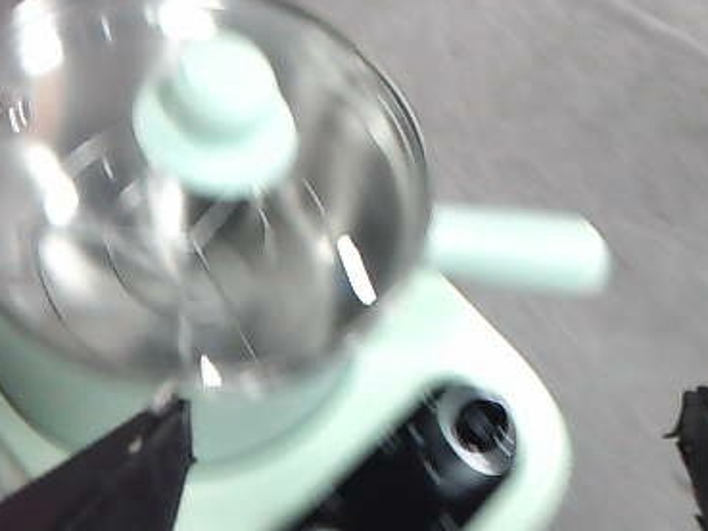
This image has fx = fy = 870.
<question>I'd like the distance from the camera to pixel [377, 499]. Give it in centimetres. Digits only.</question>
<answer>33.9</answer>
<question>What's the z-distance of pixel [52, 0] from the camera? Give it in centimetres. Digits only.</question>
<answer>30.6</answer>
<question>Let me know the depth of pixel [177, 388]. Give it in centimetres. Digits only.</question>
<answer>25.8</answer>
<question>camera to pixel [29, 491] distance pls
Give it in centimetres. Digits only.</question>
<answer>10.0</answer>
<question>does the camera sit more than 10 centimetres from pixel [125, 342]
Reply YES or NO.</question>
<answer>YES</answer>
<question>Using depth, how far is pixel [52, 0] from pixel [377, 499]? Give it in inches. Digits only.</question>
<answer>8.4</answer>
